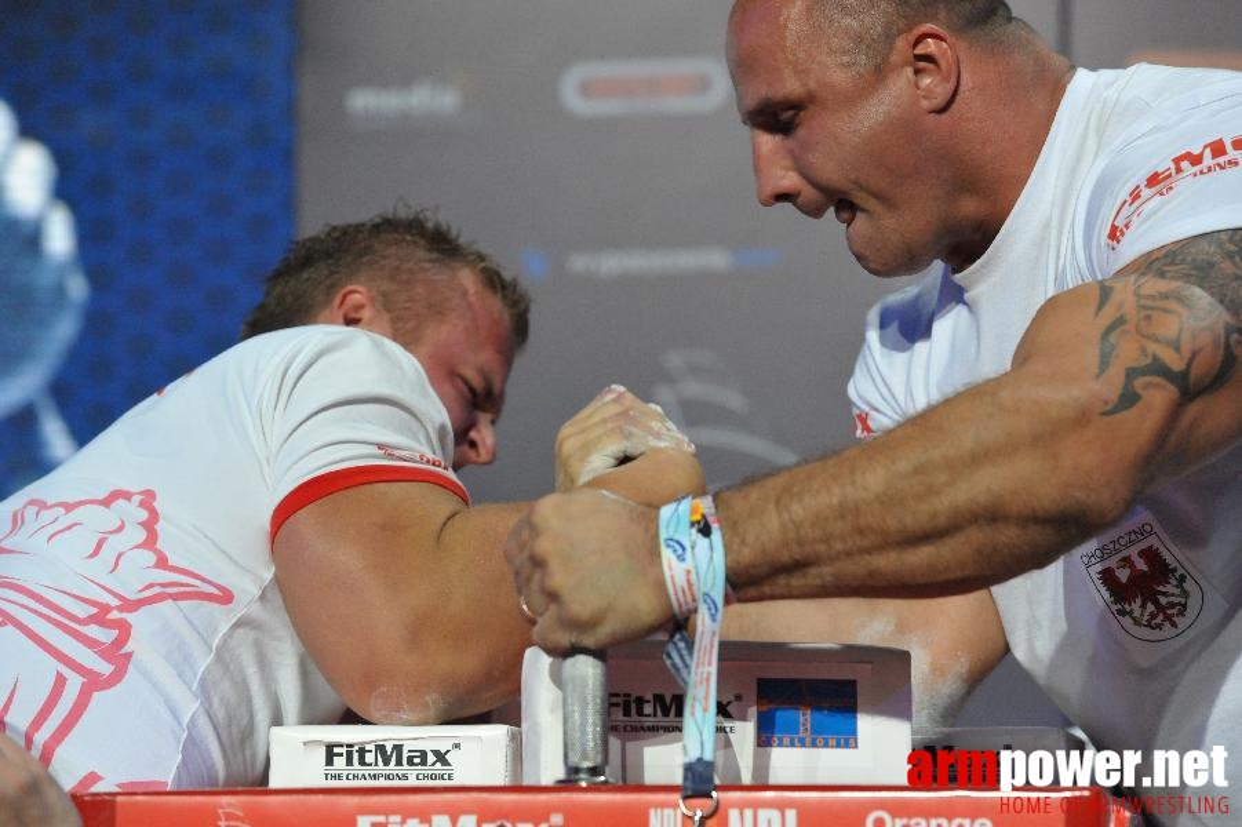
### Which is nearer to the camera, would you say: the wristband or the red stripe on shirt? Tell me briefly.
The wristband is closer to the camera.

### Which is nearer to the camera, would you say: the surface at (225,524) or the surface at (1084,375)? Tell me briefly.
The surface at (1084,375) is closer to the camera.

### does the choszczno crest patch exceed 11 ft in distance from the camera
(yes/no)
No.

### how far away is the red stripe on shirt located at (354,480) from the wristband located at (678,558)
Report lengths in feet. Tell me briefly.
Straight line: 1.1 ft.

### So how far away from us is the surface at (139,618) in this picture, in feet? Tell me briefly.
About 6.1 ft from the camera.

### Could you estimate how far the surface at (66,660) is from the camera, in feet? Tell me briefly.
Depth: 6.0 ft.

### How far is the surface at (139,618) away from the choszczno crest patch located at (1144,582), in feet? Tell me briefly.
~2.7 ft

